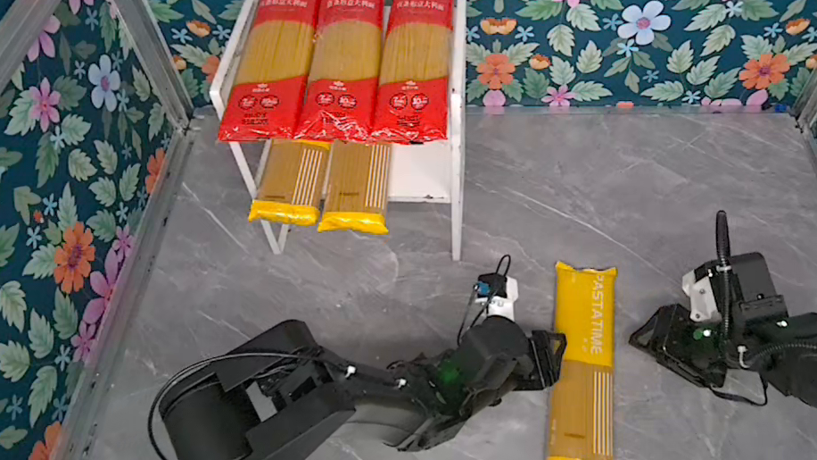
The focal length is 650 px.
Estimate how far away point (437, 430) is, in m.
0.672
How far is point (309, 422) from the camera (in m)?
0.474
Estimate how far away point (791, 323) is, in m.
0.655
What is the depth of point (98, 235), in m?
1.022
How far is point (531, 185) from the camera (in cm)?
112.7
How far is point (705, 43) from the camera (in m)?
1.159
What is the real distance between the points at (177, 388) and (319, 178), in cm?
44.8
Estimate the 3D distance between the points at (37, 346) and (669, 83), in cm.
110.0
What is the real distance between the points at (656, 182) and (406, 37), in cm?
54.5
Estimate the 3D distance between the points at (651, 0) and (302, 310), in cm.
75.1
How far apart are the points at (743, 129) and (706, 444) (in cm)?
59.7
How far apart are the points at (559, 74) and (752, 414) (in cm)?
63.8
